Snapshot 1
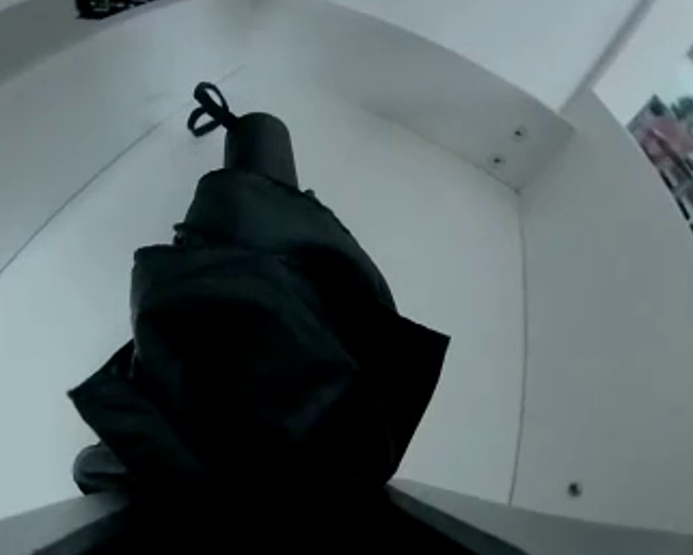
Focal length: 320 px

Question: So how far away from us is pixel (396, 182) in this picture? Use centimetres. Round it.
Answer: About 26 cm.

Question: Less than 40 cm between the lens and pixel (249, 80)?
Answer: Yes

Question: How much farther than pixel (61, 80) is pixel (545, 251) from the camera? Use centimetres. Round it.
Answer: 13 cm, approximately.

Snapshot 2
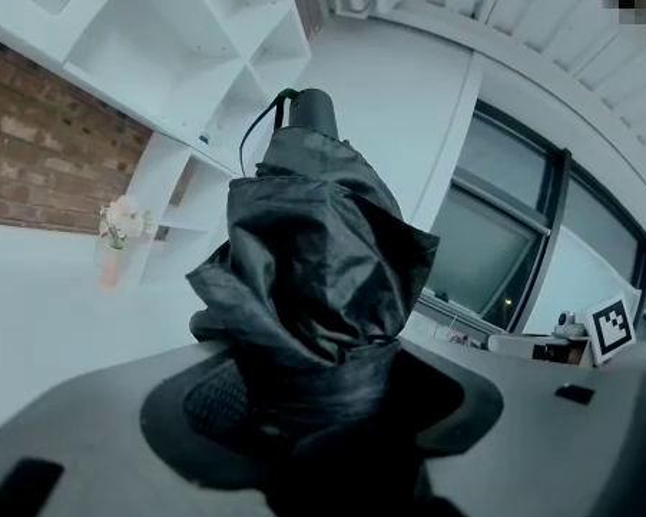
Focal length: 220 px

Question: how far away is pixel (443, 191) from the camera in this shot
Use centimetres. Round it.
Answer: Depth: 97 cm.

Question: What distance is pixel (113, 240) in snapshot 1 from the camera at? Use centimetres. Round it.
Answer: I'd say 17 cm.

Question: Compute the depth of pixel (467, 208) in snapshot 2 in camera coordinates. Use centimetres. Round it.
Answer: Maybe 130 cm.

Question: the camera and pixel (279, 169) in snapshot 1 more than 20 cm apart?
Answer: No

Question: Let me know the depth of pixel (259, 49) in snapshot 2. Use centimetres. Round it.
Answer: The depth is 71 cm.

